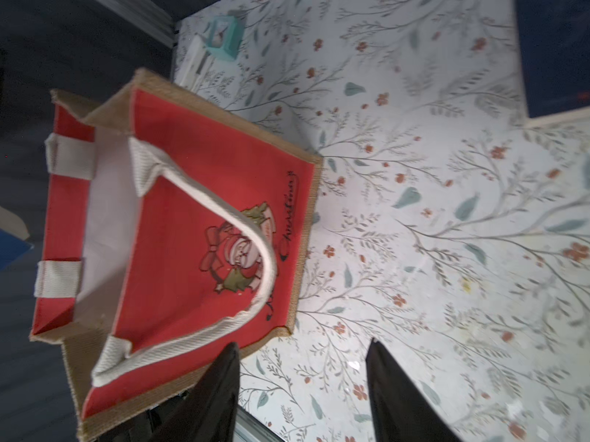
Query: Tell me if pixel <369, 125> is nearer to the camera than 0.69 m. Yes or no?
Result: yes
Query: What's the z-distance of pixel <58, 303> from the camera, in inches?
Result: 11.2 in.
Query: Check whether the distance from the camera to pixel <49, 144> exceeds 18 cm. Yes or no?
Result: yes
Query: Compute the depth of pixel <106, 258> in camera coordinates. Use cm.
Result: 30.2 cm, roughly.
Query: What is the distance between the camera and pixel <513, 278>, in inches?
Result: 9.3 in, roughly.
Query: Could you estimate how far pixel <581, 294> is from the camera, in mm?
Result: Close to 210 mm.
